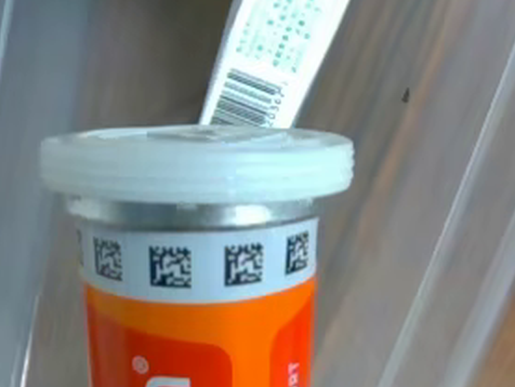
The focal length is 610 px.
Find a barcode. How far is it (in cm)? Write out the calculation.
Location: (250, 99)
Opposite edges: (221, 95), (274, 114)
Size in the image = √((274 - 221)² + (114 - 95)²) = 56 px
Real size ≈ 1.5 cm
Distance from the camera = focal length · real size / size in the image = 610 · 1.5 / 56 = 16.3 cm
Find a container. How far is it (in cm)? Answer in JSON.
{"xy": [64, 28], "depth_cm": 21.7}
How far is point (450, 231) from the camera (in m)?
0.227
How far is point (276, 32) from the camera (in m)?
0.161
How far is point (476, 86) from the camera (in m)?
0.213
